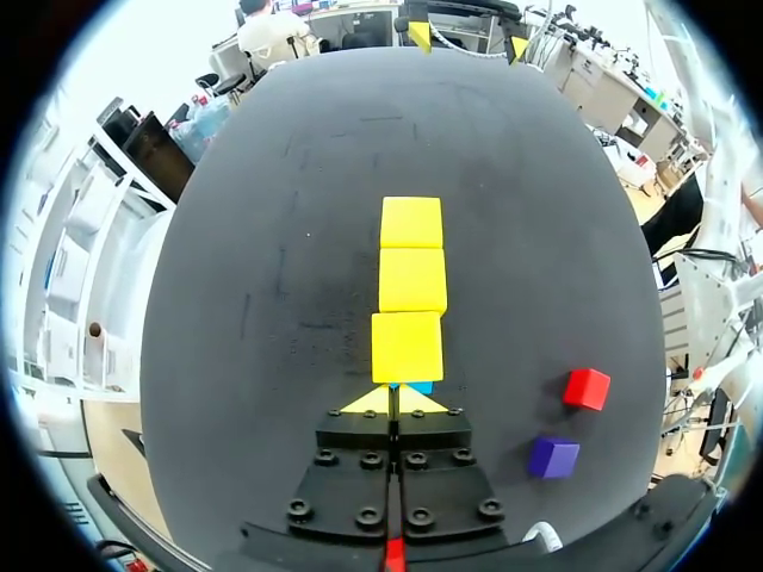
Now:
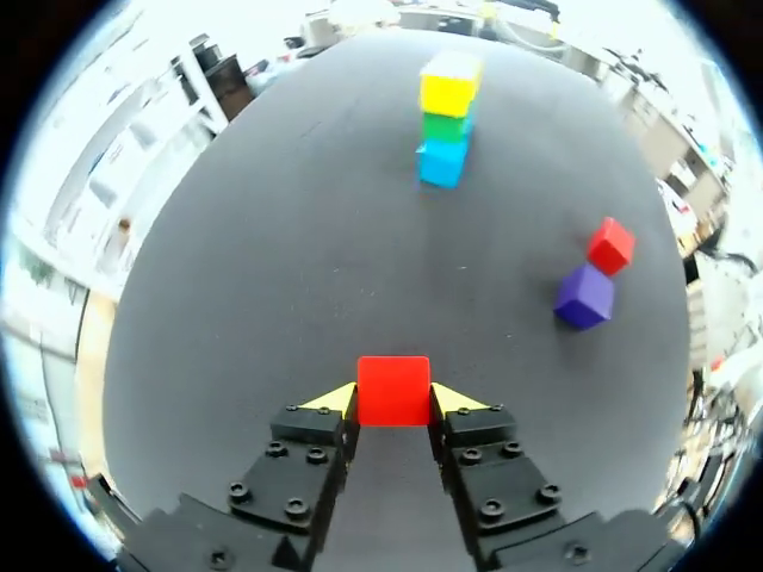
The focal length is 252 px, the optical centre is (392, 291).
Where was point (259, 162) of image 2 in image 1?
[214, 363]
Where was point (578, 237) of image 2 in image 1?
[557, 384]
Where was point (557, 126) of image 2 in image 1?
[533, 199]
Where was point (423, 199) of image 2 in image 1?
hidden
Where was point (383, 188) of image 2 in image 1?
hidden
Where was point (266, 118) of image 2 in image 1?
[191, 274]
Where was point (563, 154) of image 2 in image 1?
[544, 256]
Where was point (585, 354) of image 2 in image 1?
[554, 478]
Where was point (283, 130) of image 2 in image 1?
[217, 305]
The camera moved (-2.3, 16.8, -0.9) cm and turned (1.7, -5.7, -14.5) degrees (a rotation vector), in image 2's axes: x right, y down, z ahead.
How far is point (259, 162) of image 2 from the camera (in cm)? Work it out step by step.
Same point in image 1: (214, 363)
Lens distortion: too large to triangulate
Depth by eye ≈ 21.2 cm
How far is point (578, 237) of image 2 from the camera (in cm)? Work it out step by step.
Same point in image 1: (557, 384)
Lens distortion: too large to triangulate
Depth by eye ≈ 16.8 cm
